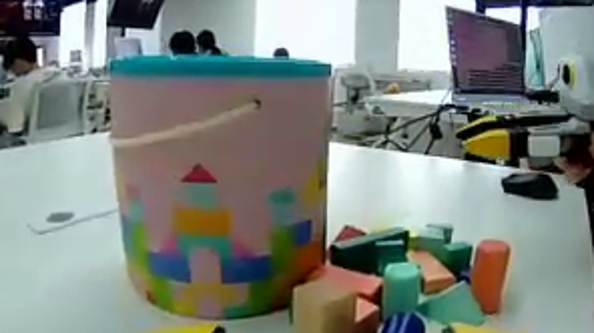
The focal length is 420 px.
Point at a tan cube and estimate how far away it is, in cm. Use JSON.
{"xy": [324, 309], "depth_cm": 24.1}
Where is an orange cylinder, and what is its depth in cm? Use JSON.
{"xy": [488, 275], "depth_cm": 31.8}
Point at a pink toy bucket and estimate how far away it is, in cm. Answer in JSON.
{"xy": [221, 139], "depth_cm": 28.5}
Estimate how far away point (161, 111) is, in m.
0.280
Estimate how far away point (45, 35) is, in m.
2.762
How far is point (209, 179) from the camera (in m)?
0.289
